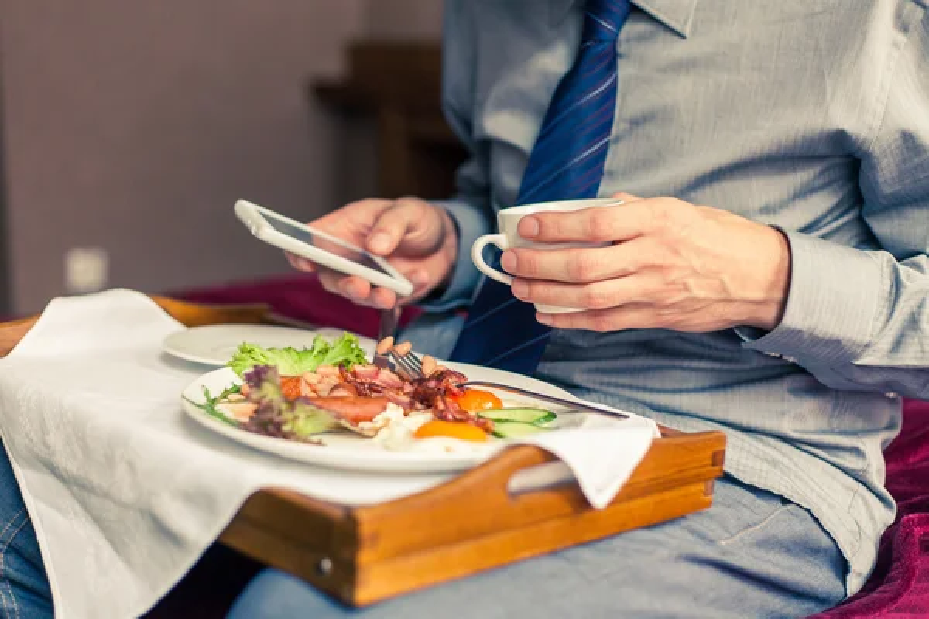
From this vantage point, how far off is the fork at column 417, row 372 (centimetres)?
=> 112.5 centimetres
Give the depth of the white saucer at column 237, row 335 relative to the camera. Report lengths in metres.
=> 1.278 metres
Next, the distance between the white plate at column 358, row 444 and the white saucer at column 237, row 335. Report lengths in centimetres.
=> 31.5 centimetres
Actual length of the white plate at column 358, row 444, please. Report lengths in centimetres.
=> 22.2 centimetres
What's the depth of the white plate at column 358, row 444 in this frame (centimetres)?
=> 99.0 centimetres
